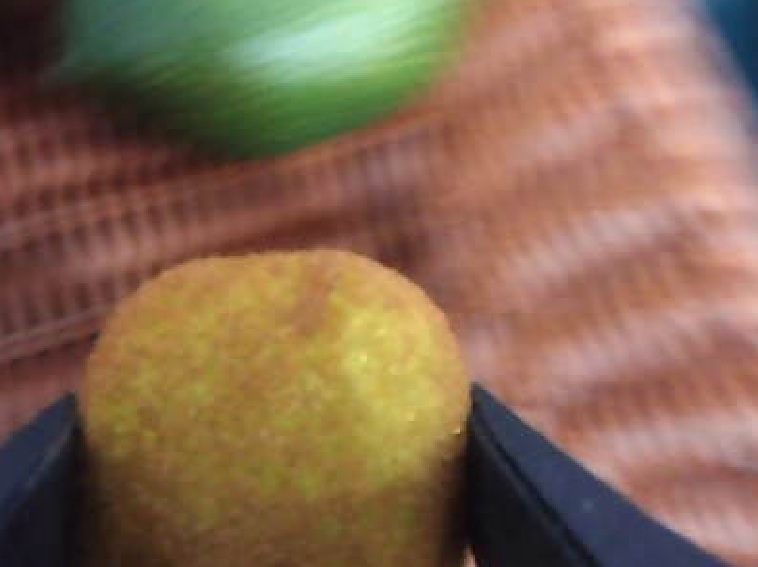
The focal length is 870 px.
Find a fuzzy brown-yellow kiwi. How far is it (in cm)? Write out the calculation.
Pixel: (274, 398)
Edges: (85, 458), (460, 458)
Size in the image = 460 - 85 = 375 px
Physical size ≈ 4.5 cm
Depth = focal length × physical size / size in the image = 870 × 4.5 / 375 = 10.4 cm
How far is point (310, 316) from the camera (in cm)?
10.4
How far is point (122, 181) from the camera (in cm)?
19.5
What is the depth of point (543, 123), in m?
0.177
